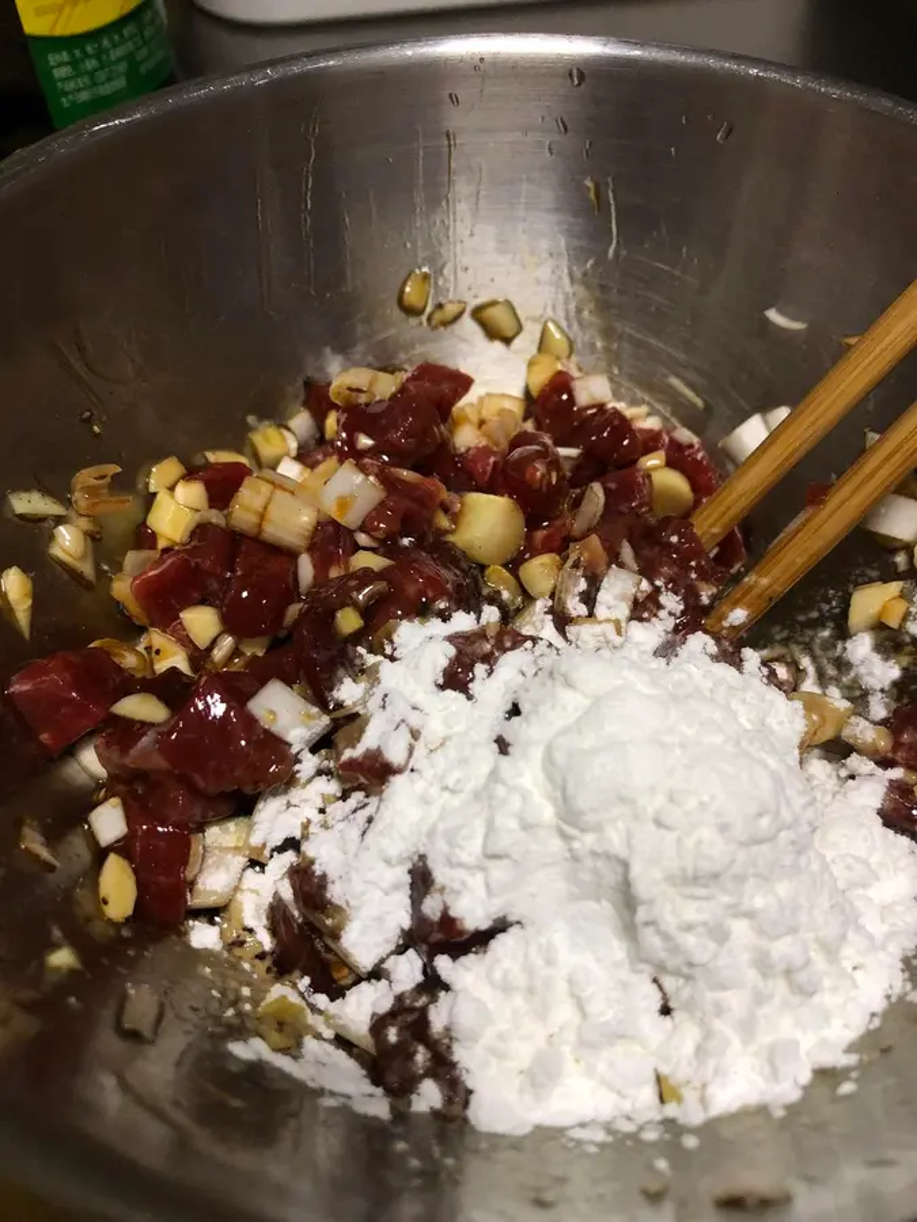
The length of the chopped white onion at [220, 862] is about 1.7 cm.
The chopped white onion at [220, 862] lies at roughly 24.6 cm from the camera.
